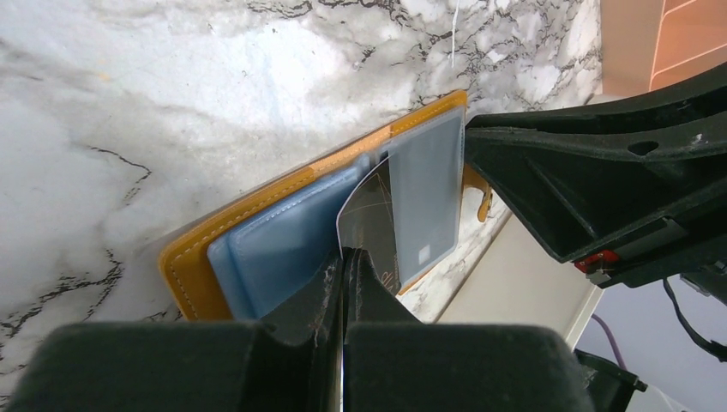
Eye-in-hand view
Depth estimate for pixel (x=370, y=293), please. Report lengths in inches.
3.8 inches.
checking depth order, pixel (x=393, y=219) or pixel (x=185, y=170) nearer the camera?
Pixel (x=185, y=170).
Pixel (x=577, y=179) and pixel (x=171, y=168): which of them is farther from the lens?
Pixel (x=577, y=179).
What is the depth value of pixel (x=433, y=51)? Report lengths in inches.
6.4 inches.
